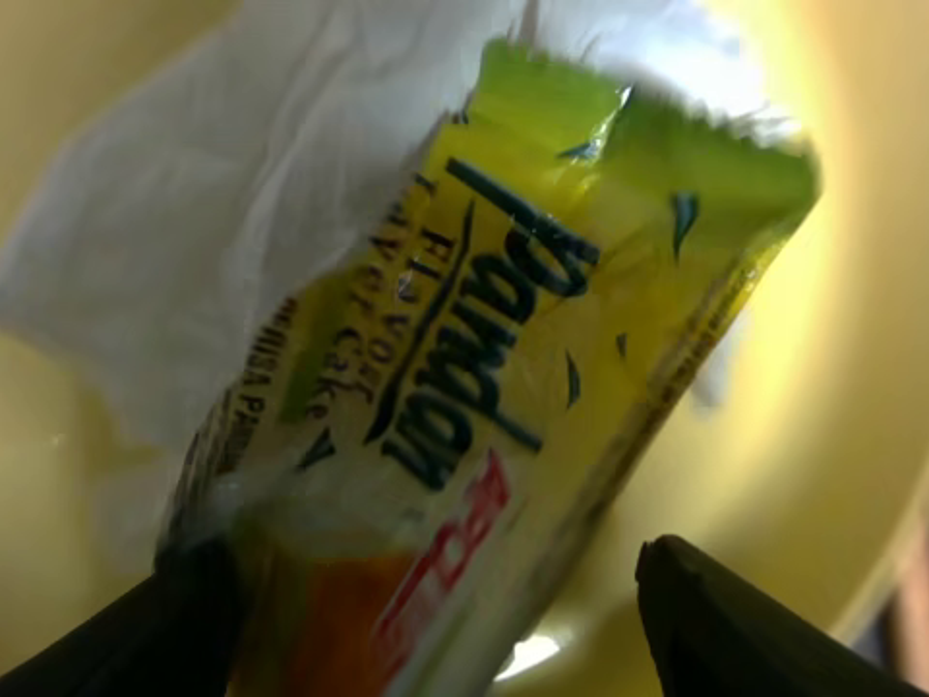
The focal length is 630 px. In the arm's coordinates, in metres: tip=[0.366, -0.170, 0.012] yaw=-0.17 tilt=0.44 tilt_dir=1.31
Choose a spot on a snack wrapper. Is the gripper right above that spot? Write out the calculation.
Snack wrapper: pixel (426, 432)
Spot straight below the gripper: (428, 572)
Offset right in the picture ≈ -0.001 m
Offset up in the picture ≈ 0.024 m
Picture right, in the arm's axes = (cos(yaw), sin(yaw)) = (cos(-0.17), sin(-0.17)) = (0.986, -0.169)
Picture up, in the arm's axes = (-sin(yaw), cos(yaw)) = (0.169, 0.986)
Move = offset right × picture right + offset up × picture up = -0.001 × (0.986, -0.169) + 0.024 × (0.169, 0.986) = (0.003, 0.024) m
Goal = tip + move = (0.366, -0.170) + (0.003, 0.024) = (0.369, -0.146) m
Length of the move = √(0.003² + 0.024²) = 0.024 m
Lined up (within 0.02 m)? 0.024 ≥ 0.02, so no
